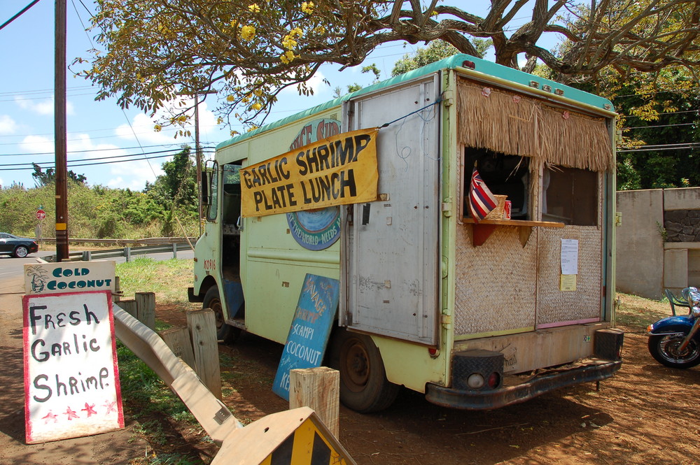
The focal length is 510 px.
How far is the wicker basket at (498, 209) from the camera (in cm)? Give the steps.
Edge pixels: (496, 194), (496, 219)
Physical size ~ 20.3 cm
Size in the image = 219 - 194 = 25 px
Depth = focal length * physical size / size in the image = 510 * 20.3 / 25 = 414.1 cm
